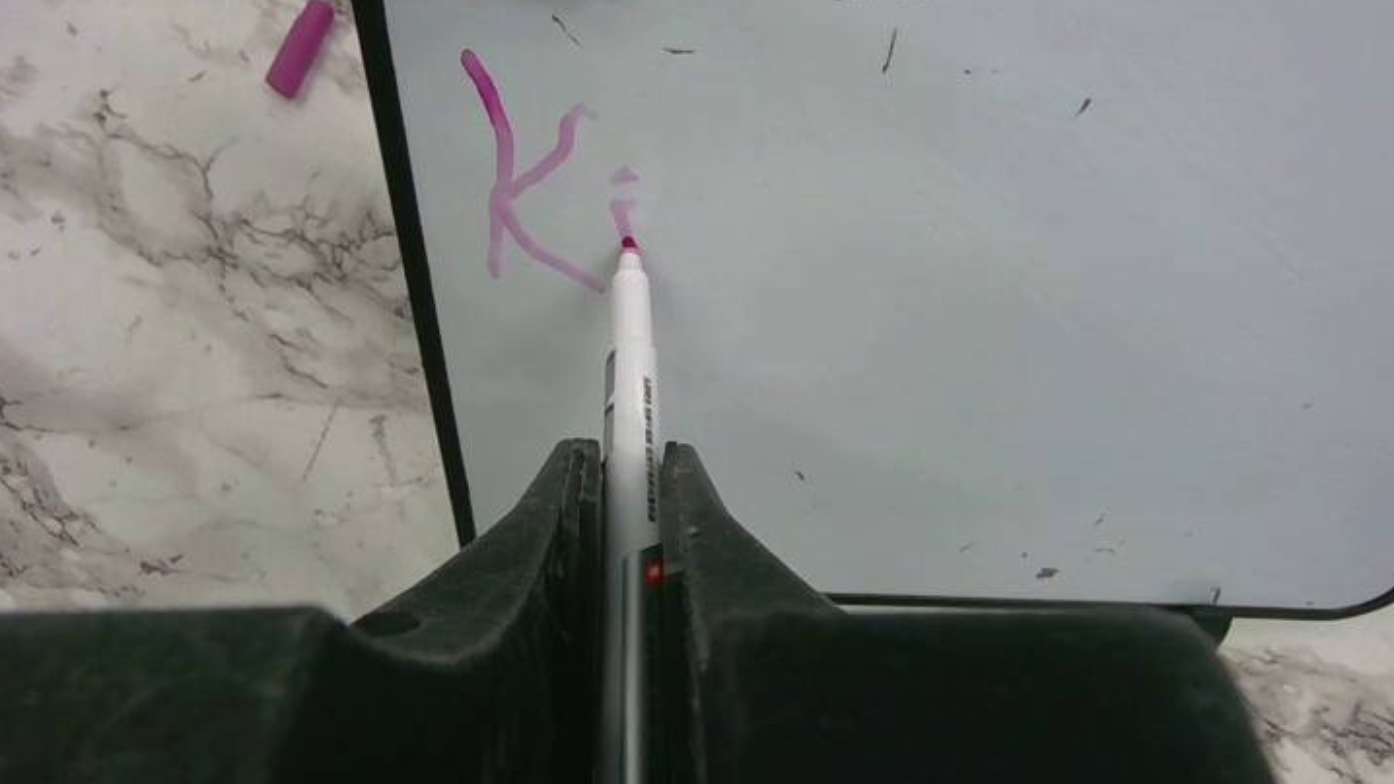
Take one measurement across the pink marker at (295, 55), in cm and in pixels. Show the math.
Actual size ~ 4.2 cm
Edge pixels: (278, 91), (323, 0)
Size in pixels = sqrt((323 - 278)**2 + (91 - 0)**2) = 102 px
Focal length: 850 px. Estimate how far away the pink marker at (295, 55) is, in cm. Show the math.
Depth = focal length * actual size / size in pixels = 850 * 4.2 / 102 = 35.0 cm
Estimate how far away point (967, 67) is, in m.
0.16
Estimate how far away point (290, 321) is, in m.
0.31
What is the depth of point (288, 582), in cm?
29.0
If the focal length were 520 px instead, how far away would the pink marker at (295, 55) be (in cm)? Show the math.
Depth = focal length * actual size / size in pixels = 520 * 4.2 / 102 = 21.4 cm
